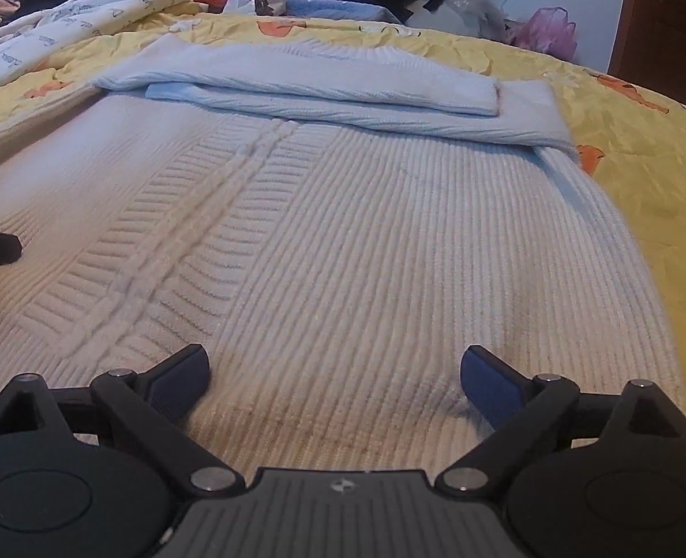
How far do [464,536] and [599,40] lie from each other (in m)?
2.483

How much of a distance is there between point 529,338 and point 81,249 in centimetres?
21.3

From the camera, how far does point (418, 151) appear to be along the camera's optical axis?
0.912 ft

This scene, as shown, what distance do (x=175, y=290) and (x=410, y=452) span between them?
0.113 m

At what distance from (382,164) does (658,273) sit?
184mm

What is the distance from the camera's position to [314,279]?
0.182 meters

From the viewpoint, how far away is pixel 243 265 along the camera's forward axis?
186 mm

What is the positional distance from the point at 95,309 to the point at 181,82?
0.261 m

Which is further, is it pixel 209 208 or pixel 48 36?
pixel 48 36

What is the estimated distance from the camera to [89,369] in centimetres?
13.9

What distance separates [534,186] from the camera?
25.3 cm

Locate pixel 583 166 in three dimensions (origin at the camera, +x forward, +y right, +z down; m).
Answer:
(0.293, 0.190, -0.086)

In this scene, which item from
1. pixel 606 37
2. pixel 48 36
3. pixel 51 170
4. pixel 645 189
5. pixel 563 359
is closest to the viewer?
pixel 563 359

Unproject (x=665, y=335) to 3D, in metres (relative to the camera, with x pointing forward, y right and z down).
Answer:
(0.147, 0.140, 0.027)

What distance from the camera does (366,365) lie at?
15.2 cm

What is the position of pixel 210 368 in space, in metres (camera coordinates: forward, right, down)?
(0.146, -0.047, 0.032)

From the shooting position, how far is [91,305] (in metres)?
0.162

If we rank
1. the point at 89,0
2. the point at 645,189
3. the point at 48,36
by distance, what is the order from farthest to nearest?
1. the point at 89,0
2. the point at 48,36
3. the point at 645,189

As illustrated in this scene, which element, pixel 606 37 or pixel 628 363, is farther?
pixel 606 37

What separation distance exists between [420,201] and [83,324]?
0.180 m

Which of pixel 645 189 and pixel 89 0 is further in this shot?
pixel 89 0

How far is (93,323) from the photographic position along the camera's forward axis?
0.509 feet

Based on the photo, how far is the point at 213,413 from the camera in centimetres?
13.2
